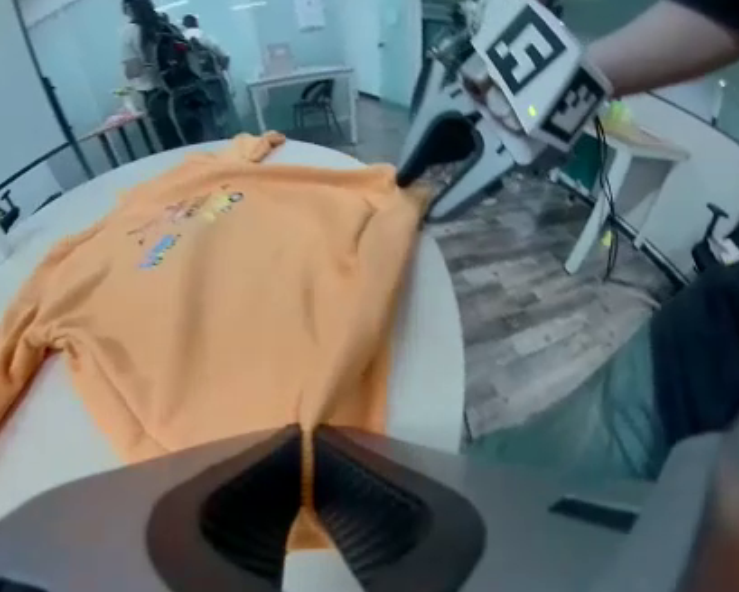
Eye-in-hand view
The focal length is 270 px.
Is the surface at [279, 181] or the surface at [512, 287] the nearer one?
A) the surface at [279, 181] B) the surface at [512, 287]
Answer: A) the surface at [279, 181]
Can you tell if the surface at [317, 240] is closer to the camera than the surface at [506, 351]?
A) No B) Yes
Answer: B) Yes
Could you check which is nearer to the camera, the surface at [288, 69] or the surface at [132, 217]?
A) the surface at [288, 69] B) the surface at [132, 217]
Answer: B) the surface at [132, 217]
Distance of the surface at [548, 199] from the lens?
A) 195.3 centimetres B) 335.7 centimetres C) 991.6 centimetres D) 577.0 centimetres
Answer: A) 195.3 centimetres
